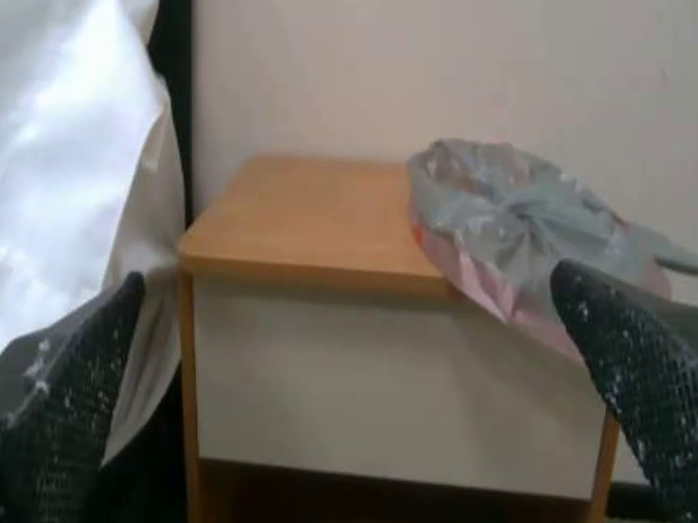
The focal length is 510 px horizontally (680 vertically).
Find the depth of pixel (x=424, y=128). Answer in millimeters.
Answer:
Its depth is about 731 millimeters.
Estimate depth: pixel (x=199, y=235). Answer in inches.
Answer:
Maybe 17.9 inches.
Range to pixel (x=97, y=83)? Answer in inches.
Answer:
Somewhere near 6.0 inches.
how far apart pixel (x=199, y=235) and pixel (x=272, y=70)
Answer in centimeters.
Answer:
Estimated: 31.7 centimeters.
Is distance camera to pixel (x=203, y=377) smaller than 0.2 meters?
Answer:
No
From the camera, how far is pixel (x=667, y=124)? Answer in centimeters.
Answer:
72.6 centimeters from the camera.
